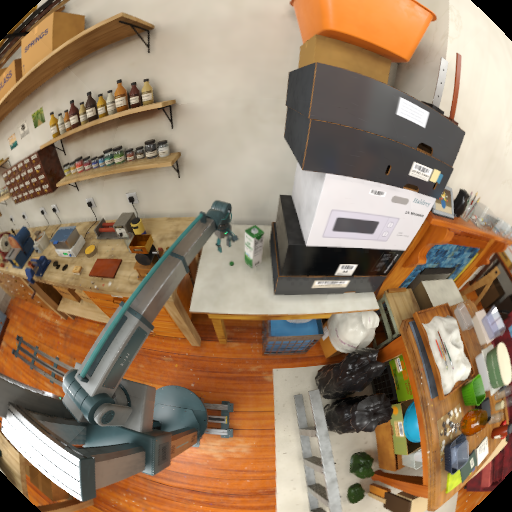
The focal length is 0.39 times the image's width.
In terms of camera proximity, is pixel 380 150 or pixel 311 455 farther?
pixel 311 455

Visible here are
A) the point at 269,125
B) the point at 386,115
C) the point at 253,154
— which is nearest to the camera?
the point at 386,115

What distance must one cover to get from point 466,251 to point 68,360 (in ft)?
12.222

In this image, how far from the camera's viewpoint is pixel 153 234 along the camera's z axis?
1.127 m

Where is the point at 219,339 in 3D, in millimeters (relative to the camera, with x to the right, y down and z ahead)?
(-283, 648, 1454)

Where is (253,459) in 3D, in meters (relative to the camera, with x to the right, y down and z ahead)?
(-0.018, 1.433, 0.897)

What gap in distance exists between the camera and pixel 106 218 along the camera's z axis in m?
1.235

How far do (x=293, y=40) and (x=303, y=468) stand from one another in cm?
251.8

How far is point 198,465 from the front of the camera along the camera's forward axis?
823mm

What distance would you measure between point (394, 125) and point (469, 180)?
0.857m

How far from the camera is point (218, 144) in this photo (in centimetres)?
93.0

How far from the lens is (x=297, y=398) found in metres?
1.219

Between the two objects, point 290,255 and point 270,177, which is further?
point 270,177

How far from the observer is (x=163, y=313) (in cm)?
111.5

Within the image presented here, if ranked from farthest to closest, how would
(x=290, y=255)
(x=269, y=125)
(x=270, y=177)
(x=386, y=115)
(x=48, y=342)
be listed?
(x=48, y=342) → (x=270, y=177) → (x=269, y=125) → (x=290, y=255) → (x=386, y=115)

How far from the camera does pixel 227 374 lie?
1.360 meters

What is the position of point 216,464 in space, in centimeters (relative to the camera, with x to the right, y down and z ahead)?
(-27.8, 146.7, 84.7)

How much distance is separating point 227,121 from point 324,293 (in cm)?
99.4

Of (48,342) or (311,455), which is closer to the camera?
(311,455)

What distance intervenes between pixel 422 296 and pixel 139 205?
219.3 centimetres

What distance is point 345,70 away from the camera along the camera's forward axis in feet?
0.948

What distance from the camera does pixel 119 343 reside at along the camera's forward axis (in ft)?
1.350

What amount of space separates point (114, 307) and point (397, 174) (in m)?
1.656
